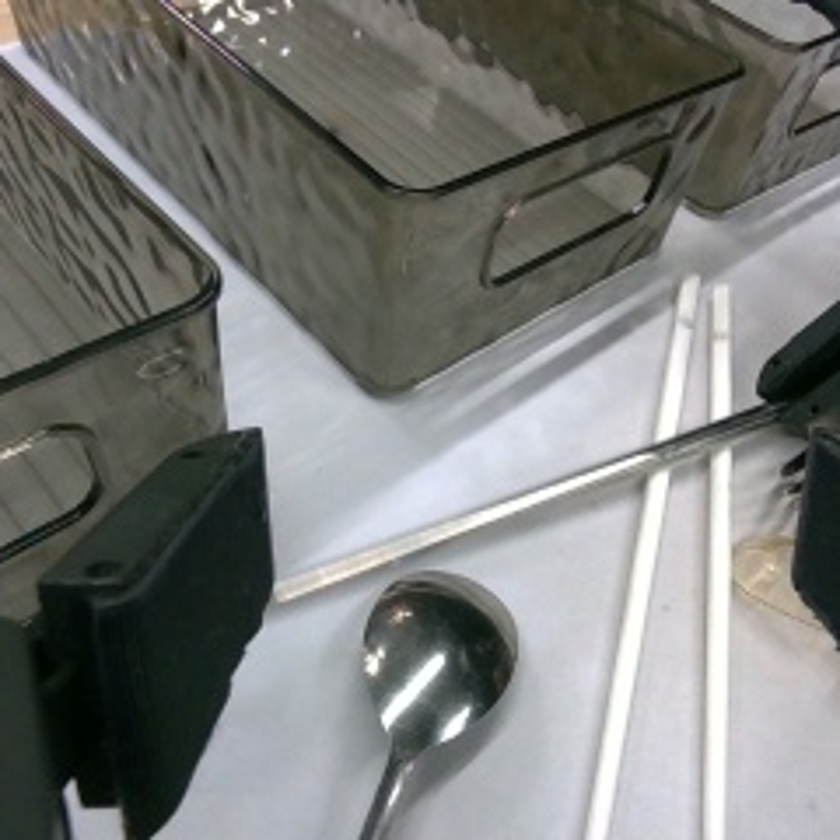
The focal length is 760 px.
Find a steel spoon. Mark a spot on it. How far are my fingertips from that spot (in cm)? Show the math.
Where the fingertips would meet: at (539, 471), depth ≈ 11.4 cm
Steel spoon: at (442, 631), depth ≈ 18.2 cm
Ahead = object depth - fingertip depth = 18.2 - 11.4 = 6.8 cm
Right of the fingertips ≈ -1.7 cm
Down from the fingertips ≈ 4.3 cm
Total distance = √(ahead² + right² + down²) = √(6.8² + (-1.7)² + 4.3²) = 8.2 cm
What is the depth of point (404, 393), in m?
0.24
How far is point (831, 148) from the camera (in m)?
0.37
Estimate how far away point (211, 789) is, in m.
0.16
